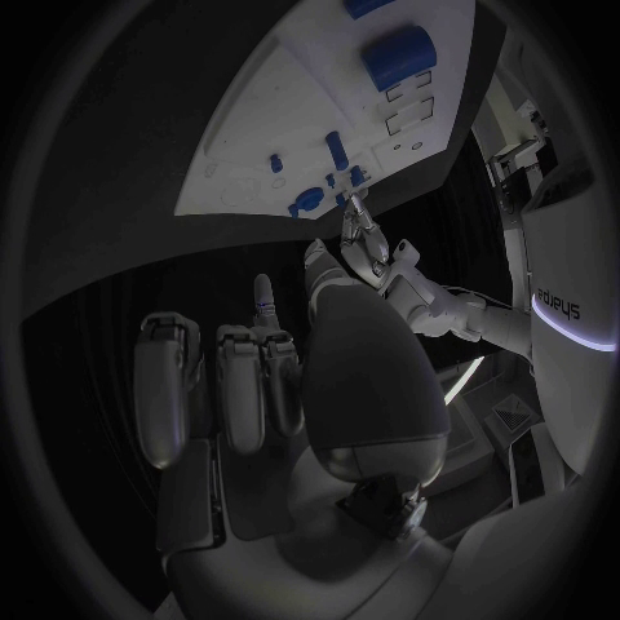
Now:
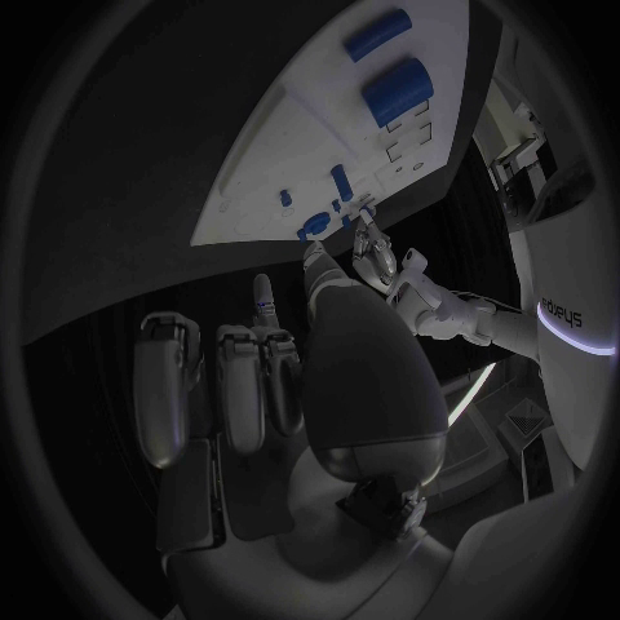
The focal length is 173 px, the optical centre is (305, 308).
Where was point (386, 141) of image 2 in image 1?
[385, 112]
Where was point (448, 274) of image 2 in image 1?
[441, 266]
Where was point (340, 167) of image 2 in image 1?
[335, 134]
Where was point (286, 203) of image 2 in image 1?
[276, 169]
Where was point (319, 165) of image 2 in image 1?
[313, 130]
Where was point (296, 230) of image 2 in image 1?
[287, 205]
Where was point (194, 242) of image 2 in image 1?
[178, 211]
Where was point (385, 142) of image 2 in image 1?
[384, 113]
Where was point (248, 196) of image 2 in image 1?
[236, 158]
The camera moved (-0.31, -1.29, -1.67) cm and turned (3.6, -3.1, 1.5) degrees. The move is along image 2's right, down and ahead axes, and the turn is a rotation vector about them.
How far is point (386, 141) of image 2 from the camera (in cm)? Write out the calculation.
Same point in image 1: (385, 112)
Lens distortion: too large to triangulate
Depth ≈ 15.9 cm
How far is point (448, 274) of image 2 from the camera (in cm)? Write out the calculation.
Same point in image 1: (441, 266)
Lens distortion: too large to triangulate
Depth ≈ 111.1 cm
